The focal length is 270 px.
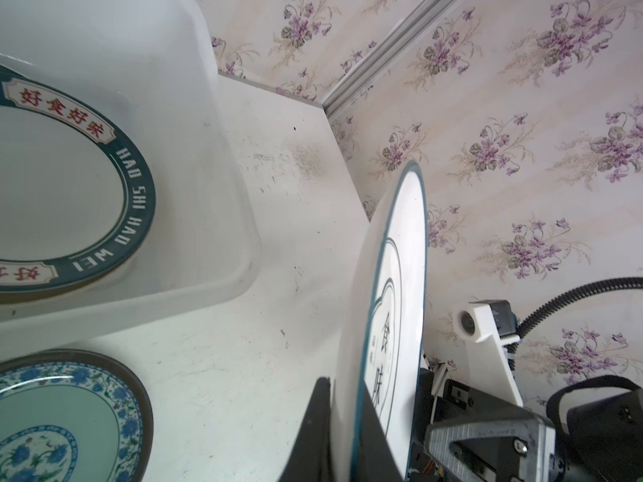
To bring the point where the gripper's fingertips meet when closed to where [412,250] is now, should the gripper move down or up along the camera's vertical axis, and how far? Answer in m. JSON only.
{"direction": "up", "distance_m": 0.044}

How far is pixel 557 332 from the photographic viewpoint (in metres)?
0.545

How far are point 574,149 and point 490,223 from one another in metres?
0.196

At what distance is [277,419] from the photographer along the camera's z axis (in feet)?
1.164

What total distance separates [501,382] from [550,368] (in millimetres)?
503

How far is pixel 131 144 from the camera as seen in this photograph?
0.311 m

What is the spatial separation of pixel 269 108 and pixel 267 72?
0.095 meters

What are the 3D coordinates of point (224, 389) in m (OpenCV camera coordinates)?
(-0.111, 0.161, 0.325)

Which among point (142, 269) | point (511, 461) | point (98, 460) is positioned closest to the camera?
point (511, 461)

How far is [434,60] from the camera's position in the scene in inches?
23.58

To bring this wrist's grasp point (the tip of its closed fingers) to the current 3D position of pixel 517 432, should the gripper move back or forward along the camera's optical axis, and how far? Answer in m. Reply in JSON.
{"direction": "forward", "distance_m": 0.081}

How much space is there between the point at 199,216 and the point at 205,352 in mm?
150

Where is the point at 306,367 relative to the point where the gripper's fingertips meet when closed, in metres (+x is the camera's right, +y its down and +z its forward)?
(-0.028, 0.128, 0.316)

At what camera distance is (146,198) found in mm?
308

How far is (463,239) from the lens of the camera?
631mm

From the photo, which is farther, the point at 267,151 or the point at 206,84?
the point at 267,151

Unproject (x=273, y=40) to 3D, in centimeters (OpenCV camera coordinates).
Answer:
(-9.0, -36.6, 53.1)

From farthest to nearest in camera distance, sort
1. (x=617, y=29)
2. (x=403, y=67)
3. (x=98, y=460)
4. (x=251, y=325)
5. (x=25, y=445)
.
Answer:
(x=403, y=67) → (x=617, y=29) → (x=251, y=325) → (x=98, y=460) → (x=25, y=445)

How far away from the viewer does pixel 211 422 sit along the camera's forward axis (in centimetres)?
30.7

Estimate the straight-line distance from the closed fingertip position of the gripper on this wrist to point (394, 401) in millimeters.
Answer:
85

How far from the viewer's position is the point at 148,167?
344mm

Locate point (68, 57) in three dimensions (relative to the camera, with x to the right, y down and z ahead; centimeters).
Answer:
(-26.9, -18.4, 30.8)

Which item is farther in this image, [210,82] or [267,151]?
[267,151]

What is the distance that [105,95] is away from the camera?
342 millimetres

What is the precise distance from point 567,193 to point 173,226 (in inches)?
26.87

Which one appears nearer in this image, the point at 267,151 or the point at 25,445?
the point at 25,445

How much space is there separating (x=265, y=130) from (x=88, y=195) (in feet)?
1.033
